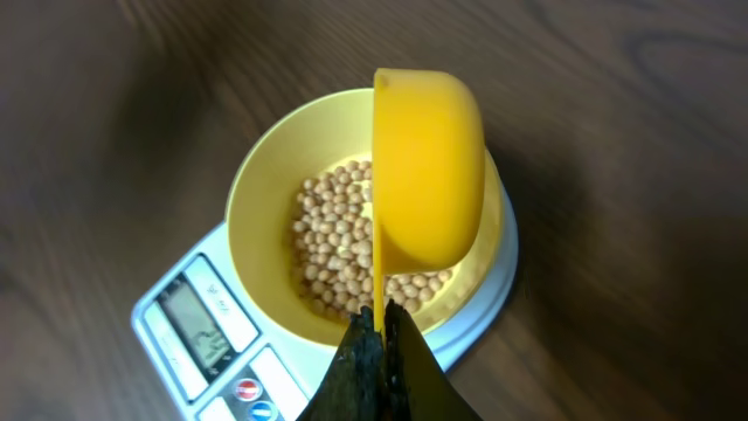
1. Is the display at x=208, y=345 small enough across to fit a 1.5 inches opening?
Yes
